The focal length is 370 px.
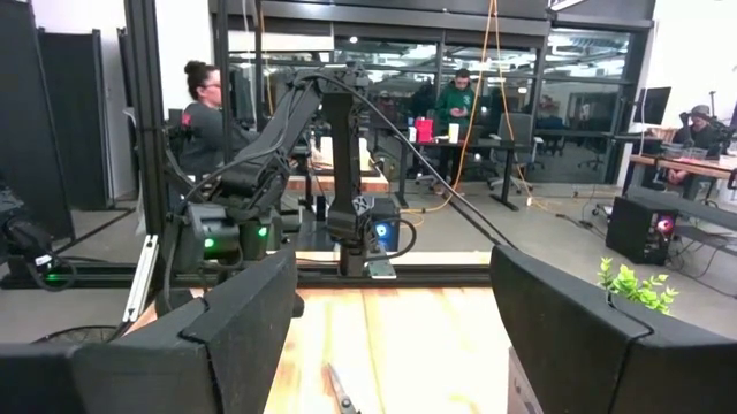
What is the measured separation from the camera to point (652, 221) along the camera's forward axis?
2.869m

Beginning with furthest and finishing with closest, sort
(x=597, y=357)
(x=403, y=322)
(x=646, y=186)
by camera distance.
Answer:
(x=646, y=186)
(x=403, y=322)
(x=597, y=357)

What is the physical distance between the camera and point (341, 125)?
620mm

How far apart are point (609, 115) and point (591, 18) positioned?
120.6 cm

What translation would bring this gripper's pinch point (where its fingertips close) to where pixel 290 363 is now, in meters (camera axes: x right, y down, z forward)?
(-0.116, 0.203, 0.411)

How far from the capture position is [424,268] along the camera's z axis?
2.661 ft

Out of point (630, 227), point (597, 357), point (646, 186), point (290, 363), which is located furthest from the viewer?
point (646, 186)

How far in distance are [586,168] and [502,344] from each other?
5.143 meters

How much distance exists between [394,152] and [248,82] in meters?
1.785

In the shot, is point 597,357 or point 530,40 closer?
point 597,357

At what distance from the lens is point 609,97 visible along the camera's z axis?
4668 mm

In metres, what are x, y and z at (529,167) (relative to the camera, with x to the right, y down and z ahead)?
(2.116, -0.495, 4.848)

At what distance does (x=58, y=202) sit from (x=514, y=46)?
4.743 meters

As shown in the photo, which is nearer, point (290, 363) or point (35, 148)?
point (290, 363)

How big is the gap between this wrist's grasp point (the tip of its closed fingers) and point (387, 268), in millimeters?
671

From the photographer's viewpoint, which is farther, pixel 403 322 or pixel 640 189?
pixel 640 189

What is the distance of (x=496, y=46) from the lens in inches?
170.21

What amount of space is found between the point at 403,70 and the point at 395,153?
3.191 feet

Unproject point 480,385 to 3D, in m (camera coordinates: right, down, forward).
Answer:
(0.152, 0.240, 0.495)

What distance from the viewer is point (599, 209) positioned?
4079 millimetres

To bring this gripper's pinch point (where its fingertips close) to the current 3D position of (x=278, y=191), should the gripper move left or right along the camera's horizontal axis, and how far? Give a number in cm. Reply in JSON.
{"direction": "left", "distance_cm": 12.2}

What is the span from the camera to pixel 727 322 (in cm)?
215.3

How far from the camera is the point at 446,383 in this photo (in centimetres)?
49.7

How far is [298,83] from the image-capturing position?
1.742 ft

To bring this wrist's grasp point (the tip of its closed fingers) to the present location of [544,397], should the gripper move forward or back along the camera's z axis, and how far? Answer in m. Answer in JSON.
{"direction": "back", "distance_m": 0.027}

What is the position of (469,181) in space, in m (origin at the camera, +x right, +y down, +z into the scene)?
(1.324, -0.312, 4.815)

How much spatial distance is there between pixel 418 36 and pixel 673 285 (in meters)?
3.416
